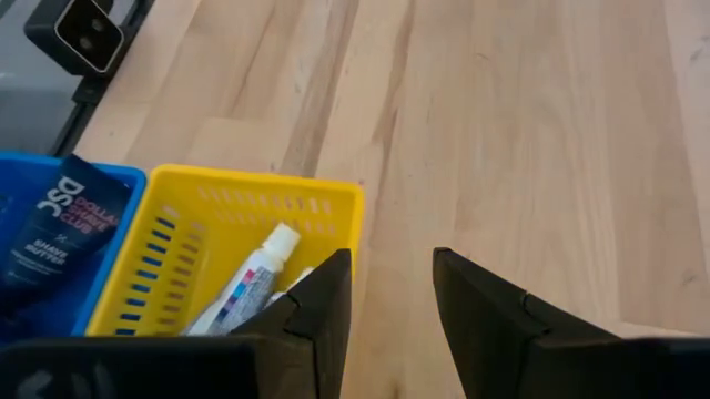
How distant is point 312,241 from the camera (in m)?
0.216

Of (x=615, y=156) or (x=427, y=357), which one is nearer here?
(x=427, y=357)

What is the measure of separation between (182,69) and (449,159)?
0.724 feet

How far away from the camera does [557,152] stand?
233 millimetres

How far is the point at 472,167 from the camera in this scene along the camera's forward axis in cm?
23.4

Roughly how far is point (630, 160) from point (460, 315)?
214 mm

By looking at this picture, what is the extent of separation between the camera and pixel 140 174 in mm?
181

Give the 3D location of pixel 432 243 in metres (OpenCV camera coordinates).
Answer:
(0.045, 0.025, 0.217)

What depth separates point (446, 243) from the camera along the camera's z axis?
0.216 meters

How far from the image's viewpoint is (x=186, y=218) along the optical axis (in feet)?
0.677

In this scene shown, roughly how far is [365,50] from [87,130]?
0.221 m

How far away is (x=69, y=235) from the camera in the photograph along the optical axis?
0.192 metres

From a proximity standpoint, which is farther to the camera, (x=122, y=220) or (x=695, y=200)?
(x=695, y=200)

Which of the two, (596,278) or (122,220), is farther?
(596,278)

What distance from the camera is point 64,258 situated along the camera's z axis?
196 millimetres

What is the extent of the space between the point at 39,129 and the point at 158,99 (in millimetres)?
96

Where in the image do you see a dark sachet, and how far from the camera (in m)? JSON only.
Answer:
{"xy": [56, 222], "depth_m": 0.188}

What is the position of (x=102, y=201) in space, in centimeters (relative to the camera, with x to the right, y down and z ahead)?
(-13.7, -0.1, 19.1)

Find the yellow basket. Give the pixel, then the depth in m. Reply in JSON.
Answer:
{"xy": [332, 205], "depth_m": 0.184}
